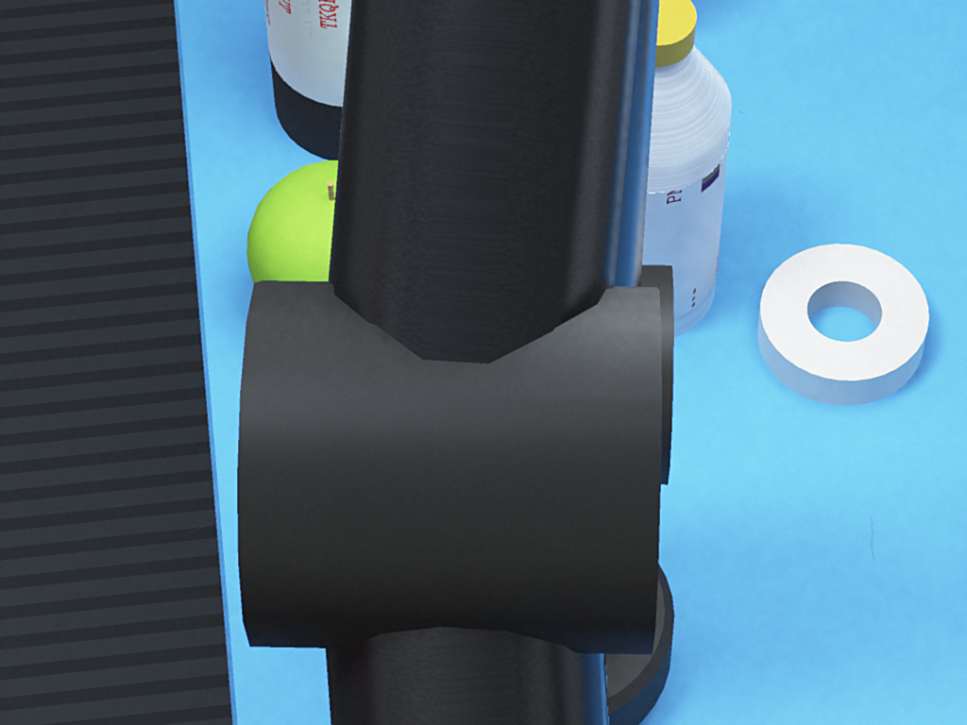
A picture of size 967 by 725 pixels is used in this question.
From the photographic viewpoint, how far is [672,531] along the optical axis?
126.9cm

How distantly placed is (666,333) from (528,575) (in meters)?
0.43

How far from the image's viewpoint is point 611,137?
626mm

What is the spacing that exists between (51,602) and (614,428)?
4.596ft

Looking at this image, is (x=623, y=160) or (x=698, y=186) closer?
(x=623, y=160)

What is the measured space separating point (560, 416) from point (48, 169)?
1600mm

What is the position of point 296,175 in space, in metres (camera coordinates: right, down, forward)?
(-0.079, -0.079, 1.296)

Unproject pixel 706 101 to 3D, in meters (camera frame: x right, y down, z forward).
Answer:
(0.088, -0.103, 1.221)

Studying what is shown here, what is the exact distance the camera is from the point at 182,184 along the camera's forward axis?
7.091ft

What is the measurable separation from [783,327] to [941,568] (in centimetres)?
12.4

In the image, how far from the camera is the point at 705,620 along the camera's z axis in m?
1.25

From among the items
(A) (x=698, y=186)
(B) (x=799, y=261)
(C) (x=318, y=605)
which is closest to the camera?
(C) (x=318, y=605)

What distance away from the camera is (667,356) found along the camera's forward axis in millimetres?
1037

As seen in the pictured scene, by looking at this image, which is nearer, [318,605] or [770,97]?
[318,605]

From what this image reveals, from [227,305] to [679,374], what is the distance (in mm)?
198

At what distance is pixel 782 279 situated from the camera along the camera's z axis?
1.32 m

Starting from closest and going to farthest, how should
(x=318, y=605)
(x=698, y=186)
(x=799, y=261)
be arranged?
1. (x=318, y=605)
2. (x=698, y=186)
3. (x=799, y=261)

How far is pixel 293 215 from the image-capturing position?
1280 millimetres

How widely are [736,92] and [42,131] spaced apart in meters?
0.90

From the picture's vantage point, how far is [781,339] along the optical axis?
130.0 centimetres

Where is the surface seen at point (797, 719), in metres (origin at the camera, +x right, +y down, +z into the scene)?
(0.124, 0.141, 1.219)

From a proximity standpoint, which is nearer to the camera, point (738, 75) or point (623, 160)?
point (623, 160)

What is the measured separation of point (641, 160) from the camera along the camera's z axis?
3.056 ft
